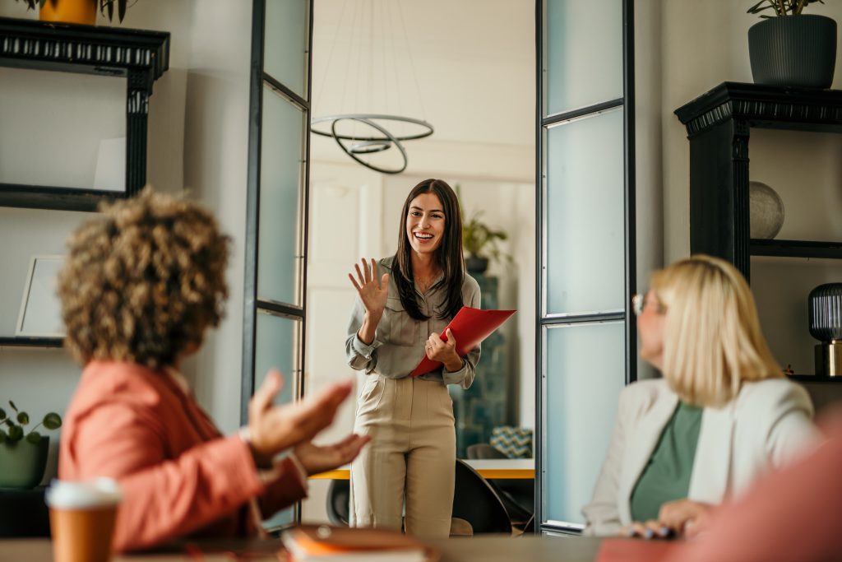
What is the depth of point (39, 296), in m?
2.775
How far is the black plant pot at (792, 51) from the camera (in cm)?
306.1
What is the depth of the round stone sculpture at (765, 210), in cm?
314.8
